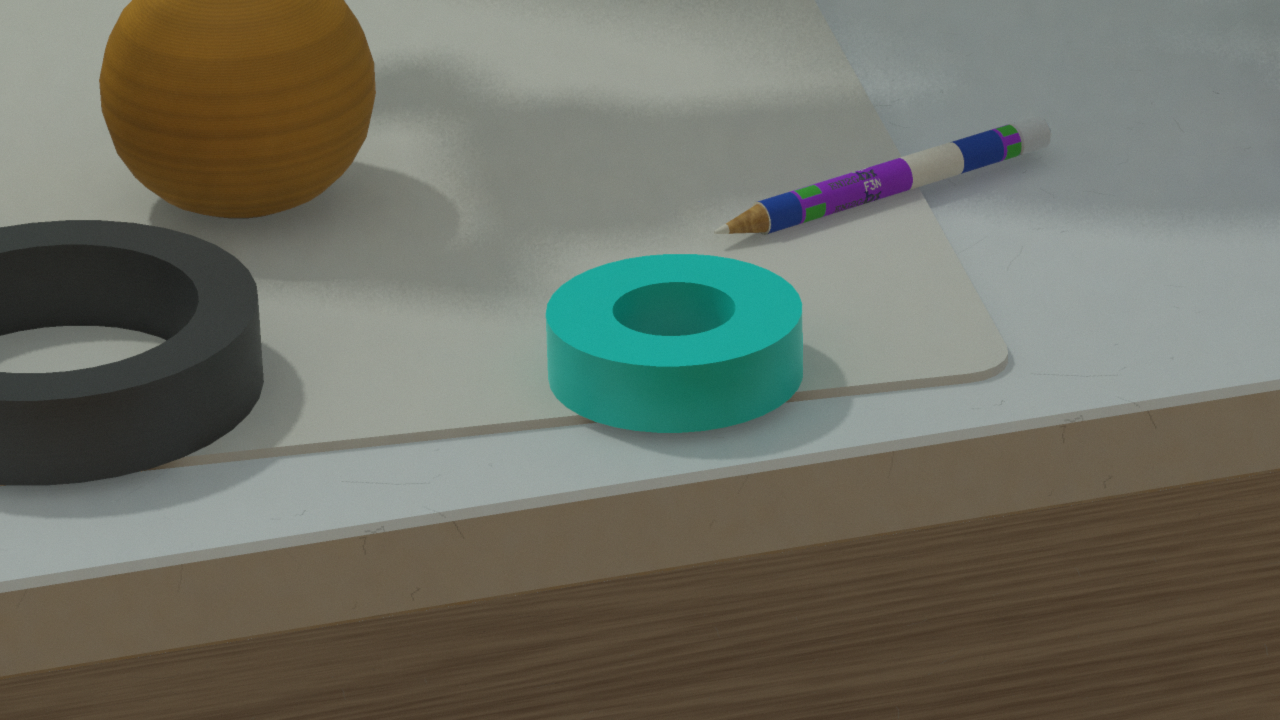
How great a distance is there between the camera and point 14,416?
1.291 meters

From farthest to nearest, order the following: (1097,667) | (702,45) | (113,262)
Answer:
(1097,667) → (702,45) → (113,262)

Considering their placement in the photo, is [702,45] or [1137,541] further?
[1137,541]

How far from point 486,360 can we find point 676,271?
55mm

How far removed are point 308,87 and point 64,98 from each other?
5.51 inches

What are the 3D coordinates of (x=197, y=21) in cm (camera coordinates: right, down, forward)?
(-12.0, -9.2, 140.1)

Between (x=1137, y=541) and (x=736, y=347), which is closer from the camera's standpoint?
(x=736, y=347)

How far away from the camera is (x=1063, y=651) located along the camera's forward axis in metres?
2.420

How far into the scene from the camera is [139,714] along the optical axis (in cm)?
239.1

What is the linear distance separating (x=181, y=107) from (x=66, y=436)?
138 mm

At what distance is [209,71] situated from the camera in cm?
139.6

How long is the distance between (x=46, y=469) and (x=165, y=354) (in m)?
0.043

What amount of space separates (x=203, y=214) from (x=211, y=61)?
1.99 inches

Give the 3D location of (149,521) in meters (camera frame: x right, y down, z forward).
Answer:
(-0.122, 0.040, 1.287)

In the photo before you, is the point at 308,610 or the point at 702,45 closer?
the point at 308,610

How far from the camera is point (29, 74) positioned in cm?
153.4

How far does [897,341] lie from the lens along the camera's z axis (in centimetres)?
136.0

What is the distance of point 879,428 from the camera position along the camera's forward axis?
4.335 ft

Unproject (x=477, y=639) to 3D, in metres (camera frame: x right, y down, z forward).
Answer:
(-0.077, 0.132, 2.445)

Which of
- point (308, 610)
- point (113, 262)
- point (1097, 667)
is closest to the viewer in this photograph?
point (308, 610)

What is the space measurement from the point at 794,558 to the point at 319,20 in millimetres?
1126

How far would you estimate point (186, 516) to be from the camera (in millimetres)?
1289

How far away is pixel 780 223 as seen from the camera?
1418 mm
